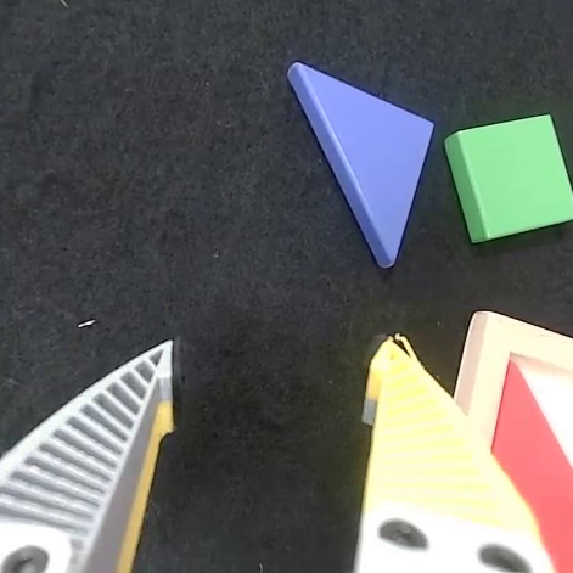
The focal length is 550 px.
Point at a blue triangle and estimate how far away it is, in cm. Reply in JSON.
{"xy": [374, 141], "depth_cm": 16.8}
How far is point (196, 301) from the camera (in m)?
0.155
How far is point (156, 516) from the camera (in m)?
0.146
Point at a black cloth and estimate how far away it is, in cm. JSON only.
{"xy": [63, 158], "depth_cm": 15.3}
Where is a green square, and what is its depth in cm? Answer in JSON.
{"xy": [512, 183], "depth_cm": 17.1}
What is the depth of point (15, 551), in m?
0.071
